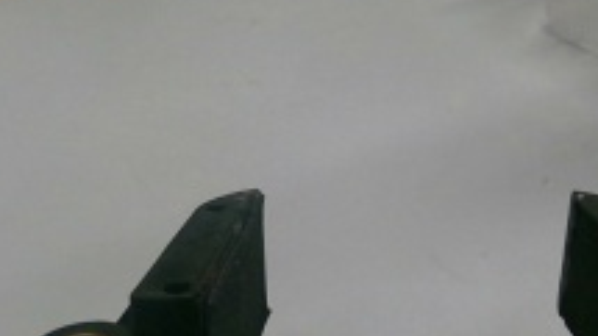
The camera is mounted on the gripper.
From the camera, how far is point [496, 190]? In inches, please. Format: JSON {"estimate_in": 9.8}
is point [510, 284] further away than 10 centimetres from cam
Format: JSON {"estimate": true}
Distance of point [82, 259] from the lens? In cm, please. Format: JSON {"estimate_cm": 22.9}
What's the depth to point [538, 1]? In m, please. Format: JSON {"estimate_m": 0.389}
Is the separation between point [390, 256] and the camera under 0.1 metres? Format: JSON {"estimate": false}
